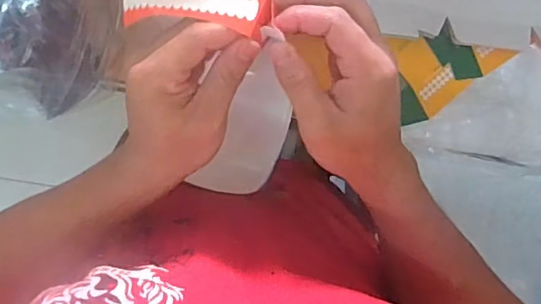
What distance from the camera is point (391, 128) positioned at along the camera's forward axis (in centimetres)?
35.7

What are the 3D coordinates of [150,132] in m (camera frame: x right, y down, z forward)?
(-0.077, -0.014, 0.348)

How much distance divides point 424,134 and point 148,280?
0.45 m

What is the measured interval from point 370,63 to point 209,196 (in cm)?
18.4

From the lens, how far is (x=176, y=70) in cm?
32.8

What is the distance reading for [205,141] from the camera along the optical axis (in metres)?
0.36

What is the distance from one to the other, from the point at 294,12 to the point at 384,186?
134mm

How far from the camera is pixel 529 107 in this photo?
2.194 feet

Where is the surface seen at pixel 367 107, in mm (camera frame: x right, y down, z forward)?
(61, -29, 333)

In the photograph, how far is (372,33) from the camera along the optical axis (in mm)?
343

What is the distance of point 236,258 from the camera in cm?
37.0

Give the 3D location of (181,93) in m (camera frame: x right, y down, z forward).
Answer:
(-0.057, -0.039, 0.344)

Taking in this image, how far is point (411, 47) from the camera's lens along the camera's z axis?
2.162 ft

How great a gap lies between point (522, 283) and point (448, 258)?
0.34 m

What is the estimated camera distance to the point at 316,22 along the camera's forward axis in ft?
1.08

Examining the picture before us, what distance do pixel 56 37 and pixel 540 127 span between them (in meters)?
0.56

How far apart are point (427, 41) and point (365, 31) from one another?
13.54 inches

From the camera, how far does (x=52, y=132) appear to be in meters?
1.42
